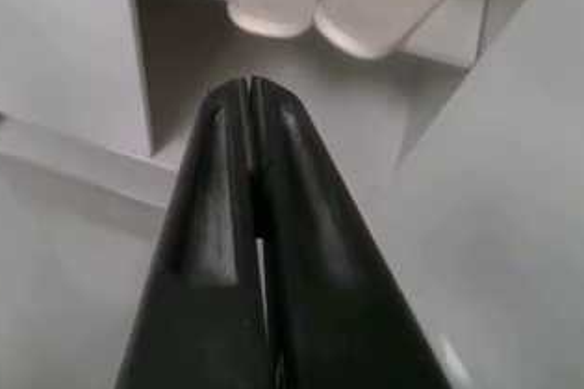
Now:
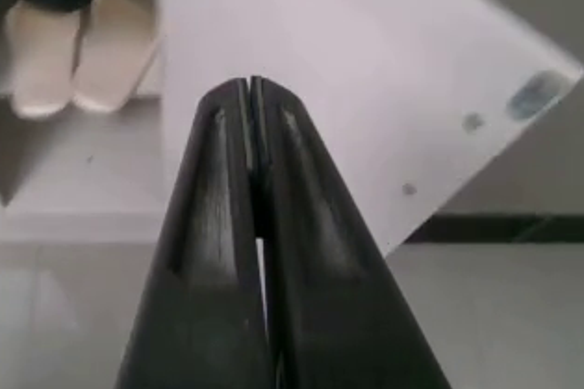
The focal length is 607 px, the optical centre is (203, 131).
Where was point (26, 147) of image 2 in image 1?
[200, 90]
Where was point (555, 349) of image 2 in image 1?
out of view
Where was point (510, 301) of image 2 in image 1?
out of view
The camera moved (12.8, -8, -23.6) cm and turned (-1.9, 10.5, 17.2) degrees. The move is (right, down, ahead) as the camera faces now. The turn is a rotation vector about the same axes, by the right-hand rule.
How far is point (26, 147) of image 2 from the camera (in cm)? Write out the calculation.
Same point in image 1: (200, 90)
Lens distortion: small
Without the rotation = (200, 90) rotated by (1.9, -10.5, -17.2) degrees = (73, 89)
Shift in y = 89 - 147 = -58 px
Pixels from centre = 89 - 131 = -42 px
Depth = (focal length · move down - pixels from centre · move ahead) / shift = (607 · (-8) - (-42) · (-23.6)) / (-58) = (-4856 - 991.2) / (-58) = -5847.2 / (-58) = 100.8 cm
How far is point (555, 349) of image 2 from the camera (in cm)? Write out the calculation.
Same point in image 1: out of view, so can't triangulate
Depth by eye ≈ 107.0 cm
